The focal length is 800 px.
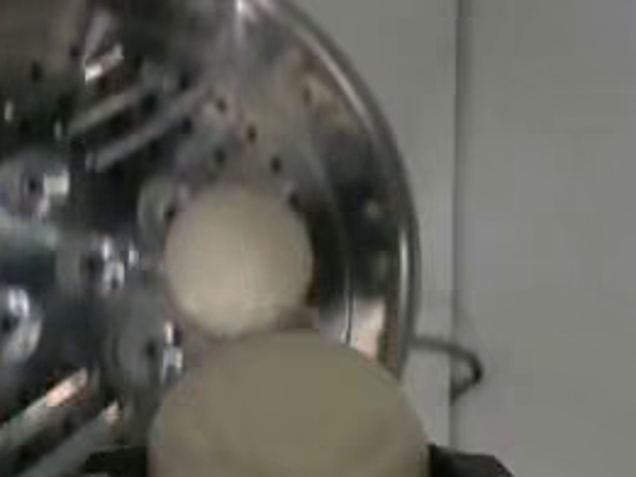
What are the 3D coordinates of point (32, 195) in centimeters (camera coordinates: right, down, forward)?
(-13.5, -2.0, 36.7)

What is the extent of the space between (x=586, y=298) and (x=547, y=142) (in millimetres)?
129

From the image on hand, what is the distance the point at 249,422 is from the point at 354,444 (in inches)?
1.15

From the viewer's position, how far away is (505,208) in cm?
61.8

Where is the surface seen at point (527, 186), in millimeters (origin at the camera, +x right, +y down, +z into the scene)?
(150, -37, 594)

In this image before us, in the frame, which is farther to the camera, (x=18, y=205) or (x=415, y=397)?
(x=415, y=397)

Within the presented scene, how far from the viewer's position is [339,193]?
396mm

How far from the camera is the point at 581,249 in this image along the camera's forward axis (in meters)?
0.52

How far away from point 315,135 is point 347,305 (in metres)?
0.09

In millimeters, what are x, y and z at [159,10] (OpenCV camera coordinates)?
(-81, -114, 401)

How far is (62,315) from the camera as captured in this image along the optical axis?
1.178ft

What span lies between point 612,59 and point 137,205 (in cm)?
33.1

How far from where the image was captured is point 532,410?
53.5 cm

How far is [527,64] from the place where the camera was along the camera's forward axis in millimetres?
632

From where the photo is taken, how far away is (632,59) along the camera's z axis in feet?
1.70

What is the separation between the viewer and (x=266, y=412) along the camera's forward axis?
22.0 centimetres

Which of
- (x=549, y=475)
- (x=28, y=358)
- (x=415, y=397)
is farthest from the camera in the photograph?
(x=415, y=397)

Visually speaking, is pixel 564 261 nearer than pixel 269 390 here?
No

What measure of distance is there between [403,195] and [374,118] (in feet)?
0.14

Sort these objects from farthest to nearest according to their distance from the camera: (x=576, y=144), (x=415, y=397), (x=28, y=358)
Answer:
(x=415, y=397) → (x=576, y=144) → (x=28, y=358)

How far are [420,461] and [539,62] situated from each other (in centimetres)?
46.2

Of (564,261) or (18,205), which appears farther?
(564,261)

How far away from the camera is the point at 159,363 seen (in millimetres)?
370
